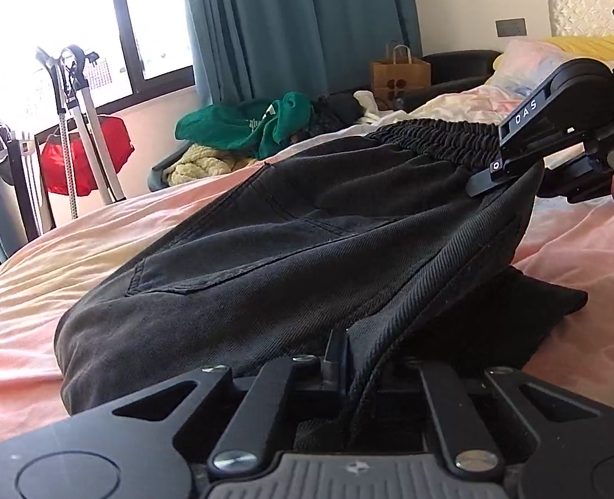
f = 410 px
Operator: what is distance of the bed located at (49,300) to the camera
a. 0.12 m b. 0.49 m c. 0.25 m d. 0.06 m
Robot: b
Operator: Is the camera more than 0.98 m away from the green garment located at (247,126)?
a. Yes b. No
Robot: a
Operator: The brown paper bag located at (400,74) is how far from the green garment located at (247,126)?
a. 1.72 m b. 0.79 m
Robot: b
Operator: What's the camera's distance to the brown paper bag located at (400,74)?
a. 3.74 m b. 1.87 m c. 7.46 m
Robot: b
